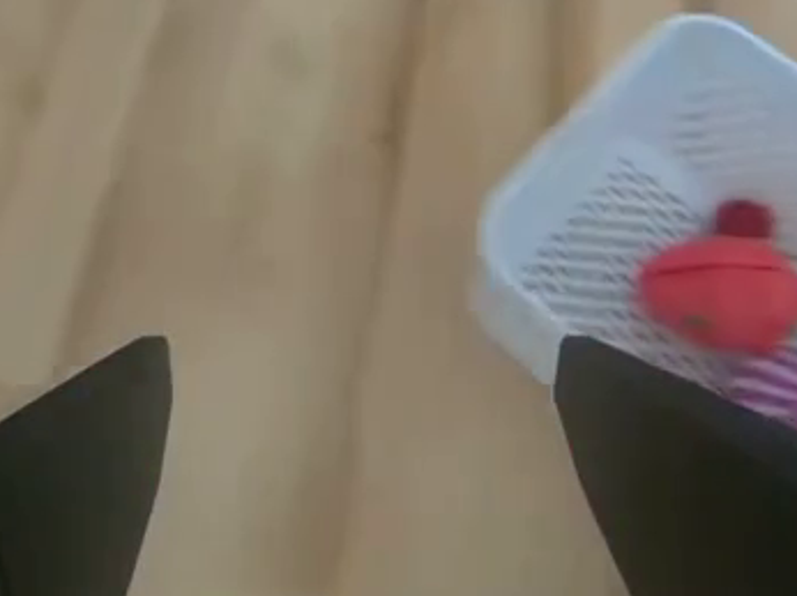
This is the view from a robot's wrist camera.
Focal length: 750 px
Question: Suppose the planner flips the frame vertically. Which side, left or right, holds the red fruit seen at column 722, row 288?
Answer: right

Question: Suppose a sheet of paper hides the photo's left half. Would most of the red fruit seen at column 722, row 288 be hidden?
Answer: no

